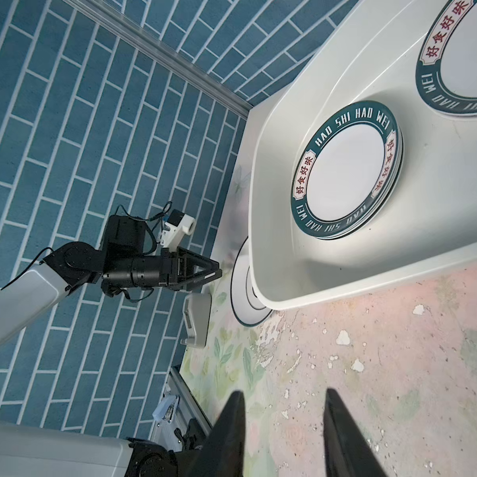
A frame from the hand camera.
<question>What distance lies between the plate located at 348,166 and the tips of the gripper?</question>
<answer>The plate located at 348,166 sits 12.9 inches from the gripper's fingertips.</answer>
